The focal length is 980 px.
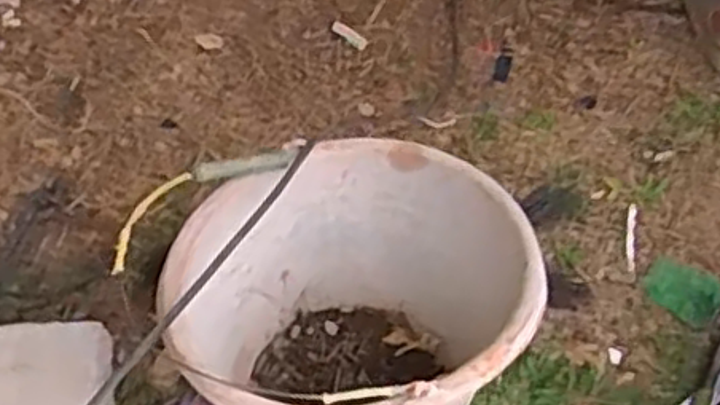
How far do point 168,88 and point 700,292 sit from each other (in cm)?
61.7

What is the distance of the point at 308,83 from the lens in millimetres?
1129

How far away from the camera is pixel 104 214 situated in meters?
1.003

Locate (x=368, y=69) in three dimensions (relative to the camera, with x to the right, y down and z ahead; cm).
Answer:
(1.1, -15.4, 113.2)

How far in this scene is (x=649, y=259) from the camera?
0.958 m

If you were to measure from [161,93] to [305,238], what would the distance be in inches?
13.42

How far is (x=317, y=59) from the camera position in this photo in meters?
1.155

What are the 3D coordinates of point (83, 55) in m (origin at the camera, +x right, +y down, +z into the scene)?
(-0.327, -0.174, 1.170)

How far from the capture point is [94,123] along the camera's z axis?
1090 mm

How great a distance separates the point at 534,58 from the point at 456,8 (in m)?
0.125

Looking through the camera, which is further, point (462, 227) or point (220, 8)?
point (220, 8)

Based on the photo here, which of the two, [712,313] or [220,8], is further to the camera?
[220,8]

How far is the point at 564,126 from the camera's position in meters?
1.055

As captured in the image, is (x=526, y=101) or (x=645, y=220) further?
(x=526, y=101)

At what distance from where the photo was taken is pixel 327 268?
2.909 ft

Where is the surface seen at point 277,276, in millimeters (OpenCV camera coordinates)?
(-73, 66, 873)

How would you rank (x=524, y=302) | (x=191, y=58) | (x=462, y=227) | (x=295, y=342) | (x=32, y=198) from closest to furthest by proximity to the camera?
(x=524, y=302), (x=462, y=227), (x=295, y=342), (x=32, y=198), (x=191, y=58)

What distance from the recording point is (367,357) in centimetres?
88.3

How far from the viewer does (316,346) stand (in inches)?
35.02

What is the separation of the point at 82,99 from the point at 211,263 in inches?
17.73

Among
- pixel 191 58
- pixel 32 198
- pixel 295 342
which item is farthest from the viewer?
pixel 191 58

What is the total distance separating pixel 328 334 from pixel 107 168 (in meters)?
0.325

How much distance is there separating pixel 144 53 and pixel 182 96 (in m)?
0.092
